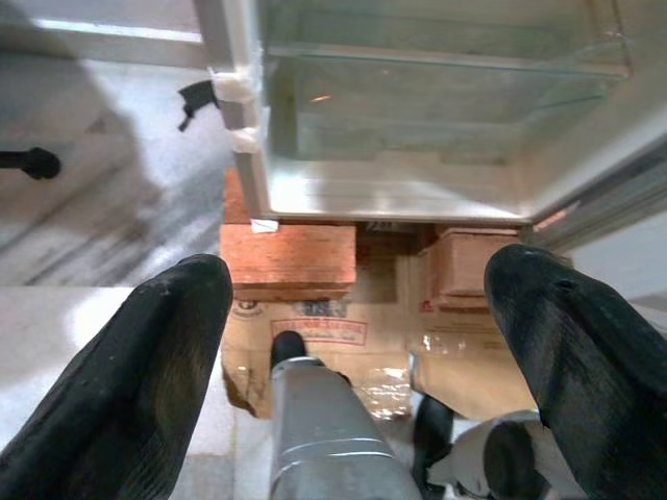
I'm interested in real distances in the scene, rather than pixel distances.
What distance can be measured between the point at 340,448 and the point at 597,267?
45.2 centimetres

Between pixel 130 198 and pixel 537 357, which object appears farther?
pixel 130 198

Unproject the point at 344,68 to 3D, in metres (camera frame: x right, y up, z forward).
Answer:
(0.008, 0.182, 0.425)

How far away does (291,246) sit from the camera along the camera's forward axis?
616mm

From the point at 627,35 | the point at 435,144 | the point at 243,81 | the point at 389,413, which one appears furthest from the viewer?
the point at 389,413

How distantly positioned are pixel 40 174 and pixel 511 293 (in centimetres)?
90.8

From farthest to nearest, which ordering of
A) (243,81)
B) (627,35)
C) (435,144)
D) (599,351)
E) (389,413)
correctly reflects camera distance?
(389,413), (435,144), (627,35), (243,81), (599,351)

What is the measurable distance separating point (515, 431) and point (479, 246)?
11.46 inches

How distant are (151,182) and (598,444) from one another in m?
0.852

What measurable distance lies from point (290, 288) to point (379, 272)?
21.4cm

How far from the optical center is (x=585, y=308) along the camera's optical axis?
0.068 m

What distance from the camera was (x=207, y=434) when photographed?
69.9 centimetres

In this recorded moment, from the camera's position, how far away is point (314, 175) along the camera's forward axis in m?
0.594

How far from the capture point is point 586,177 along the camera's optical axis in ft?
1.658

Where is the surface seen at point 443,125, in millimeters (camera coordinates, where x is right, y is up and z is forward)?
(135, 158, 538)

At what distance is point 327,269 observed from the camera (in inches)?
24.23

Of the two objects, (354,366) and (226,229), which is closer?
(226,229)

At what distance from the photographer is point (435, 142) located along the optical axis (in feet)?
1.889

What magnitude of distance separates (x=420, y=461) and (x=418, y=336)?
0.685ft

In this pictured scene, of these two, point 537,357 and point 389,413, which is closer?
point 537,357

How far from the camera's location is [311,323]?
76.2 cm

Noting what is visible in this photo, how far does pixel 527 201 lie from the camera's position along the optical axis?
2.002 ft

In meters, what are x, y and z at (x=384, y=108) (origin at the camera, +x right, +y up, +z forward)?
(0.056, 0.166, 0.500)
